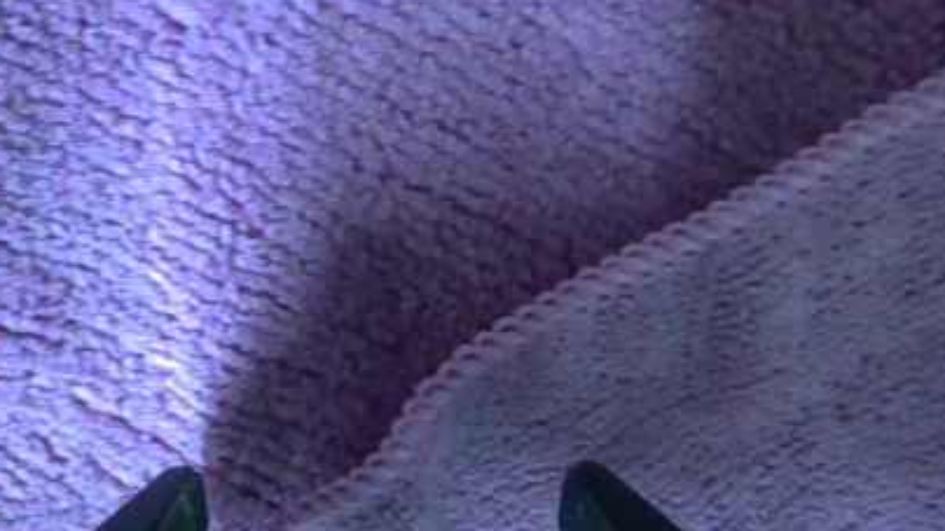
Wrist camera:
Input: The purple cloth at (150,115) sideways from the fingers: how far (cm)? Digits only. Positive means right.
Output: -2.9
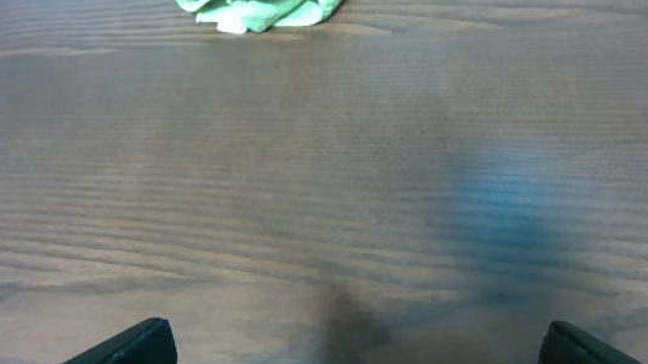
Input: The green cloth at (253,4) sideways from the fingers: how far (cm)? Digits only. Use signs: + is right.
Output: -7.1
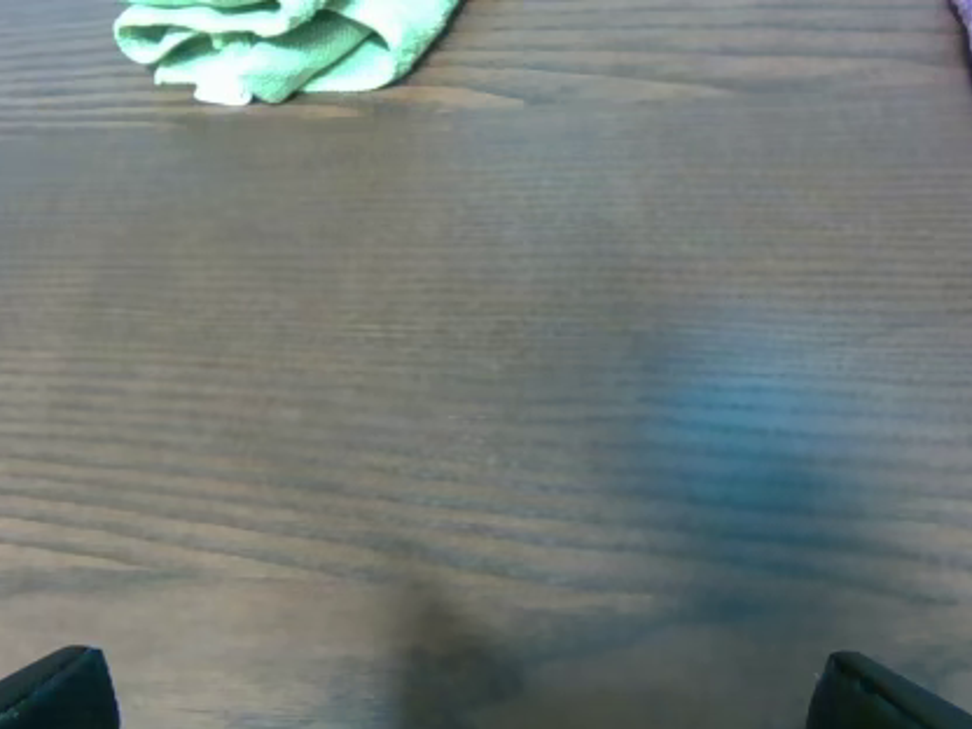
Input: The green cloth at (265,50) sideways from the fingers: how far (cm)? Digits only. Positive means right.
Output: -7.1
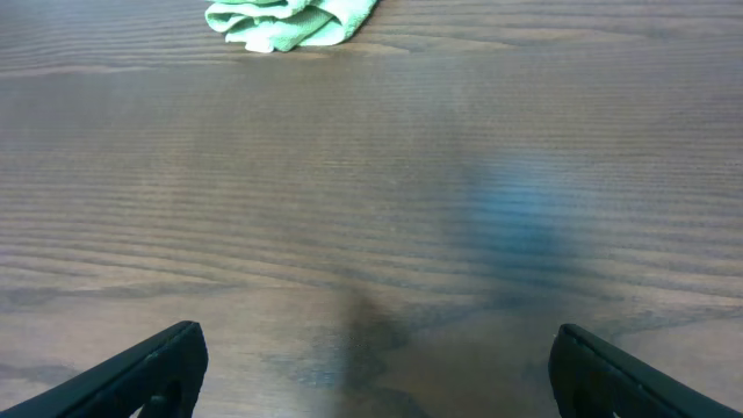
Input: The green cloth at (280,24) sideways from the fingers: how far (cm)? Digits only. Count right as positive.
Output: -7.1
